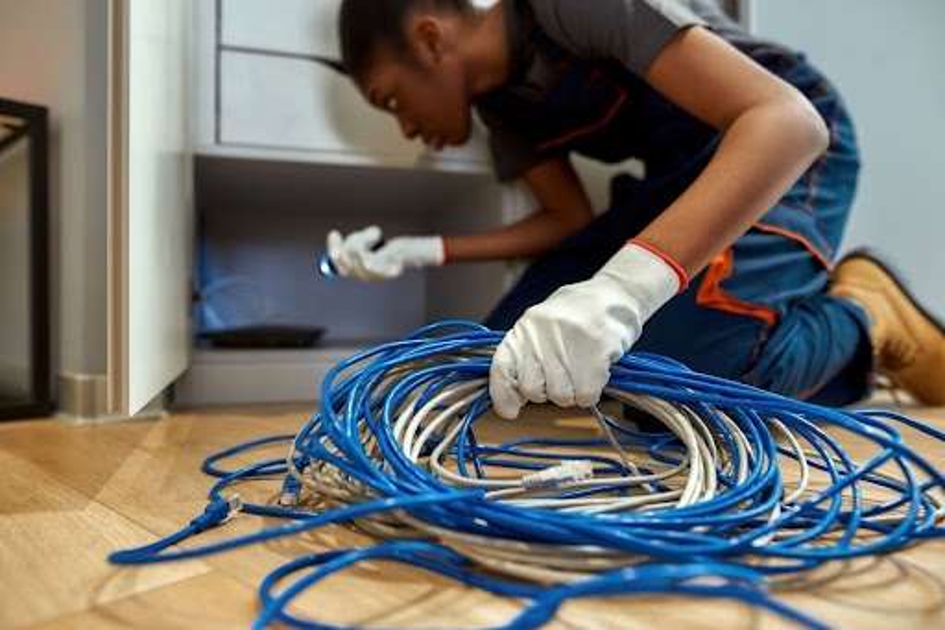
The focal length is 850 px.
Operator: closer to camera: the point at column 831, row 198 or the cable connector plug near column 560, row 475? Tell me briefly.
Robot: The cable connector plug near column 560, row 475, it seems.
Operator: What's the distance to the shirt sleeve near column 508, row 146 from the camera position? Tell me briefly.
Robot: Maybe 48.5 inches.
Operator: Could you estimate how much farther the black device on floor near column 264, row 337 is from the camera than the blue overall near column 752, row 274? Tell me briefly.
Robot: Around 12.0 inches, I think.
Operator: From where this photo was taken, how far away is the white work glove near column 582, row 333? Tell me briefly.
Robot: Looks like 27.0 inches.
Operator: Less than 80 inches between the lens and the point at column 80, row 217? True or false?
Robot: true
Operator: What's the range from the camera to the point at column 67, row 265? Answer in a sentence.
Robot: It's roughly 44.1 inches from the lens.
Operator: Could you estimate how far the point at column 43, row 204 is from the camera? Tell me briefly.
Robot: 42.9 inches, roughly.
